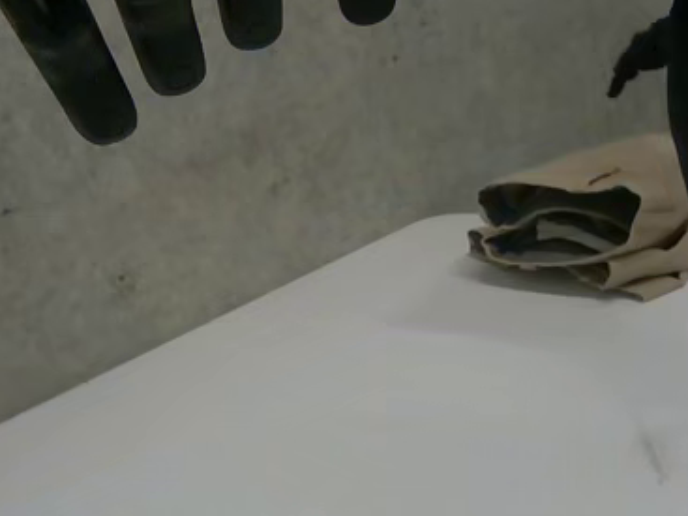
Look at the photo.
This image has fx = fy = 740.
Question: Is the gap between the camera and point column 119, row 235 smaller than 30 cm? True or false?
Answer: False.

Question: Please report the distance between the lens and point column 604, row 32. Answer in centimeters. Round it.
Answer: ~128 cm.

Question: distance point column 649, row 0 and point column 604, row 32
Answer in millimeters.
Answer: ~187 mm.

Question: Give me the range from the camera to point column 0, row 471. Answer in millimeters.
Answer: ~545 mm.

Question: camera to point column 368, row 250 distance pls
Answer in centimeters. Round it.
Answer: ~90 cm.

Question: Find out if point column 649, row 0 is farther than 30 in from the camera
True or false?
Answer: True.

